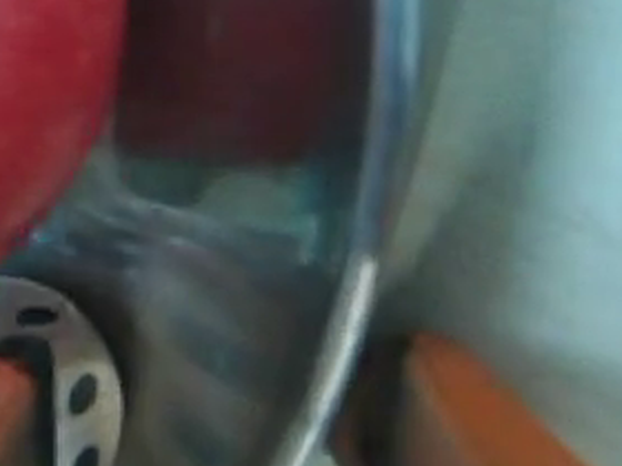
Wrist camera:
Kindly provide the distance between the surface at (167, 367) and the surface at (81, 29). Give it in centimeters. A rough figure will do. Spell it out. six centimetres
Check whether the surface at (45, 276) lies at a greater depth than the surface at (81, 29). yes
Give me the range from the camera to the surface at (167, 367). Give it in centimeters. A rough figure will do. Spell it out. fifteen centimetres
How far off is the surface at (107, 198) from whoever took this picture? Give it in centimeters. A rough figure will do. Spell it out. fourteen centimetres
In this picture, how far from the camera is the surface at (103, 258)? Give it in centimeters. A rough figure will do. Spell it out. fifteen centimetres
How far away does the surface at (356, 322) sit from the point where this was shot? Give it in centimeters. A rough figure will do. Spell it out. thirteen centimetres
